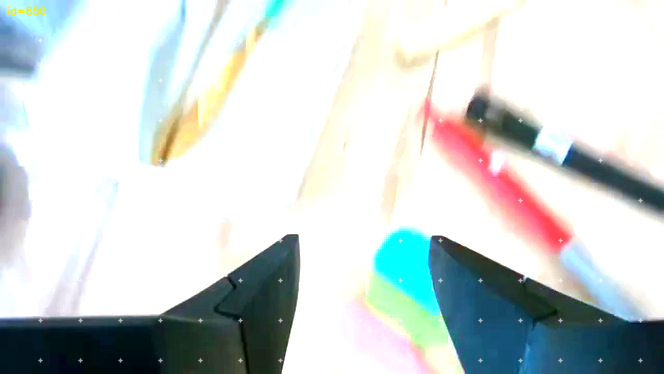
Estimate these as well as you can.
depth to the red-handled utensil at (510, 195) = 8.7 inches
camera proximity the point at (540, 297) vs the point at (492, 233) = the point at (540, 297)
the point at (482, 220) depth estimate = 9.2 inches
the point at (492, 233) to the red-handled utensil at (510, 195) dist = 1.1 inches
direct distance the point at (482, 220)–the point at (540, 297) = 7.1 inches
